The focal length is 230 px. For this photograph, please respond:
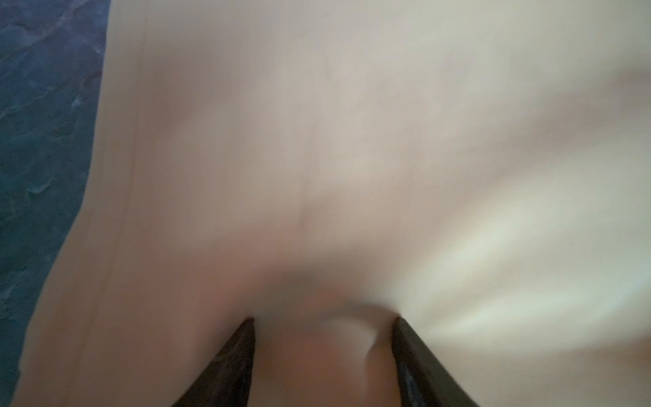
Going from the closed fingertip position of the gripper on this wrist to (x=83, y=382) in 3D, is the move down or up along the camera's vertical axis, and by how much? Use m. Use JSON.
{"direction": "down", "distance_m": 0.029}

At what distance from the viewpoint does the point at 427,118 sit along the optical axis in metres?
0.104

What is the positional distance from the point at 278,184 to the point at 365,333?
77 mm

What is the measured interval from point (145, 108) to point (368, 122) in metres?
0.111

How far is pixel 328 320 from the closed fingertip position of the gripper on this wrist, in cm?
1.2

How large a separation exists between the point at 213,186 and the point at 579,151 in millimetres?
165

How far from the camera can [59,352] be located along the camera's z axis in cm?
10.9

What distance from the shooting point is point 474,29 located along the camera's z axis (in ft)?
0.349

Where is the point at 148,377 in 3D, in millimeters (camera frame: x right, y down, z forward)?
(-82, 77, 107)

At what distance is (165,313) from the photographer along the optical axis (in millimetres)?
109

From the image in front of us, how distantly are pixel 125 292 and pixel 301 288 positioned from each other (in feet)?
0.279

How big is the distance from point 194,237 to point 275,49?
9.5cm

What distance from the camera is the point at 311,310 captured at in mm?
107

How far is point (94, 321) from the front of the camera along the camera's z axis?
4.31 inches

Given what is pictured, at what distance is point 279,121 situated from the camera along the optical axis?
0.110 metres

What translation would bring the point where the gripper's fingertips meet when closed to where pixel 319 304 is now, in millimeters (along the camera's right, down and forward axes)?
(-2, -5, 12)

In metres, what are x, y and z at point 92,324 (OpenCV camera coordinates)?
(-0.111, 0.055, 0.109)

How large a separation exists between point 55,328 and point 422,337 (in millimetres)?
174

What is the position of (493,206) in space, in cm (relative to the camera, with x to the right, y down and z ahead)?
(7.4, 0.2, 9.9)

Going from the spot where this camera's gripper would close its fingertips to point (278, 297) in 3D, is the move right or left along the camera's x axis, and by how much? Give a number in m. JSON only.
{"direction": "left", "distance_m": 0.021}

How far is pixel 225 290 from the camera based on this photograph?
0.356 feet

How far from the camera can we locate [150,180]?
0.113 m
